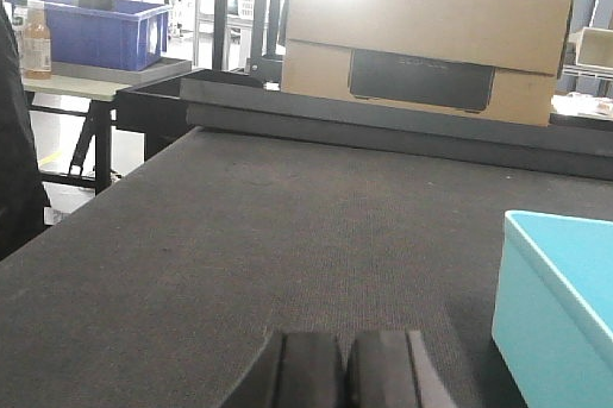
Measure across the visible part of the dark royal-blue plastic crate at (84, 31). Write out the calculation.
Physical size ≈ 13.5 cm
Edge pixels: (82, 64), (87, 9)
Apparent size = √((87 - 82)² + (64 - 9)²) = 55 px
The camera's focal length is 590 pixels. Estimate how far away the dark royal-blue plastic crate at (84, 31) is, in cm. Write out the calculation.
Depth = focal length · physical size / apparent size = 590 · 13.5 / 55 = 144.8 cm
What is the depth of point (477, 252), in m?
0.612
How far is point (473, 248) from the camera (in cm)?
62.5
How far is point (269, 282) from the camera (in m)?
0.496
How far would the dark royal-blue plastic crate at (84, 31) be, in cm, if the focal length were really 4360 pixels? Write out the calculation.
Depth = focal length · physical size / apparent size = 4360 · 13.5 / 55 = 1070.2 cm
